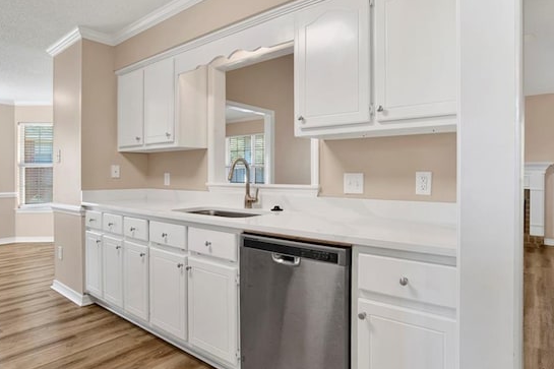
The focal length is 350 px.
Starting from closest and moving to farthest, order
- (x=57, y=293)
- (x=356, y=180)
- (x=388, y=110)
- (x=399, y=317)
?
(x=399, y=317) → (x=388, y=110) → (x=356, y=180) → (x=57, y=293)

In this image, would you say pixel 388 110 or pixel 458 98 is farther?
pixel 388 110

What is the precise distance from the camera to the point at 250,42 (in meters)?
2.28

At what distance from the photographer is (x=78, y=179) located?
3.24 m

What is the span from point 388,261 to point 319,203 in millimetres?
907

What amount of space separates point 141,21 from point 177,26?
1.60ft

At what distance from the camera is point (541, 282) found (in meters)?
3.84

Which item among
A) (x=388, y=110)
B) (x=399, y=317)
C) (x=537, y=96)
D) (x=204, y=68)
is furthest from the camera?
(x=537, y=96)

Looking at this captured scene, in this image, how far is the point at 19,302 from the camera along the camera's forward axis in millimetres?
3248

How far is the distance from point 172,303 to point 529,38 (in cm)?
421

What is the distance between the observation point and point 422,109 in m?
1.59

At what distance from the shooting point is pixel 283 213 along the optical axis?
2.25m

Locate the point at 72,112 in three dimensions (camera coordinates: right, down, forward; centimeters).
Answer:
(-196, -69, 337)

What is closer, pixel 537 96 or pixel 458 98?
pixel 458 98

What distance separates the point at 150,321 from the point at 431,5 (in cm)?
253

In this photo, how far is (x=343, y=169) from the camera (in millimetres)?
2155

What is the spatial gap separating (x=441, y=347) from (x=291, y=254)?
69cm

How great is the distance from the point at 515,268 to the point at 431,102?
0.81 metres

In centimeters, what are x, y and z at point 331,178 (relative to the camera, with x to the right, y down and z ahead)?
(35, -4, 221)

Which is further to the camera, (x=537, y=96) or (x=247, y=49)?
(x=537, y=96)

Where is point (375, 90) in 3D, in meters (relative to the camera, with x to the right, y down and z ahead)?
(0.49, -0.46, 1.73)

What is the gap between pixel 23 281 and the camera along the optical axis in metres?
3.90

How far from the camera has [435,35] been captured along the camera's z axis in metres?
1.54
